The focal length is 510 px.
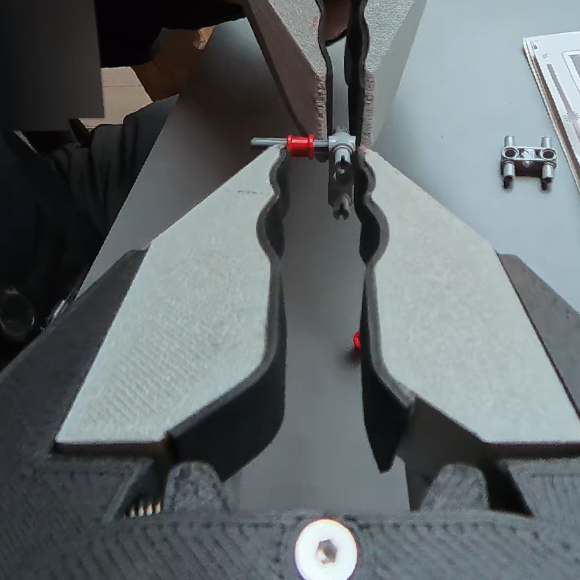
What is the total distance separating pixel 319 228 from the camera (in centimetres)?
23.5

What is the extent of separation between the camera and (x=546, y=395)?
71mm

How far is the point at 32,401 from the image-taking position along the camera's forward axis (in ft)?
0.24

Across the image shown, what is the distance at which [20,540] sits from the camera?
62mm

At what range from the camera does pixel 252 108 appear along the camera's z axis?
28.5cm

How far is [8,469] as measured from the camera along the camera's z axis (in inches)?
2.67

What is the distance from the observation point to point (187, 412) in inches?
2.82

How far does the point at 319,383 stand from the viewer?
0.20 meters

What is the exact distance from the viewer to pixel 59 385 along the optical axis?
0.249ft
